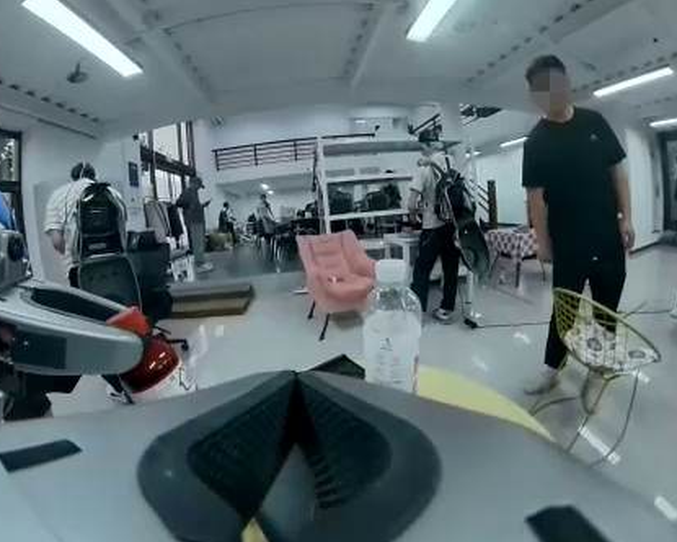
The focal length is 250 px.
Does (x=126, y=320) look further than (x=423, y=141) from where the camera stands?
No

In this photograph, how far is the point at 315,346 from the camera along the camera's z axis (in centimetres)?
201.3

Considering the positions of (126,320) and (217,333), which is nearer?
(126,320)

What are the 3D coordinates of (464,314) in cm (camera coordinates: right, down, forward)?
(123.6, 42.7, 235.5)

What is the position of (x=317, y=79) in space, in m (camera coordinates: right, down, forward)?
(-0.202, -2.637, 2.843)

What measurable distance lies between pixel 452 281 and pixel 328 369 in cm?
205.4

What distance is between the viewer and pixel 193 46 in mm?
1626

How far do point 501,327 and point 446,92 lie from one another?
337.1 centimetres

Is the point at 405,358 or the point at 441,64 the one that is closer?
the point at 405,358

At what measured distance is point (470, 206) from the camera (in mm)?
1865

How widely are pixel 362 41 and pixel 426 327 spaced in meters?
2.94

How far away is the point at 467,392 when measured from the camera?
435 mm

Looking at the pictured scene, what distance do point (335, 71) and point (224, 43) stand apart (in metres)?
1.50

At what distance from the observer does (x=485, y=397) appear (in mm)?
415

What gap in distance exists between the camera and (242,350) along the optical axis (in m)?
1.98

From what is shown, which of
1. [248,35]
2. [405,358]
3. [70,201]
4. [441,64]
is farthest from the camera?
[441,64]

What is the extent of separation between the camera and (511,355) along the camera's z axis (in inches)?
64.98

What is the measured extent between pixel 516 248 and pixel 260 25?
372.1 cm

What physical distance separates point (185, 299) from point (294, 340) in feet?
6.08

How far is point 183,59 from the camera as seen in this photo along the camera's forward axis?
172.3 centimetres

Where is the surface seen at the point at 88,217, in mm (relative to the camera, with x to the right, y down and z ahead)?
(-1386, -284, 936)

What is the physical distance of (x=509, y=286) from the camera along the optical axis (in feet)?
9.49

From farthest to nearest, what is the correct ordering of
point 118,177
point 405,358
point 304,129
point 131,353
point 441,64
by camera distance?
point 304,129, point 118,177, point 441,64, point 405,358, point 131,353
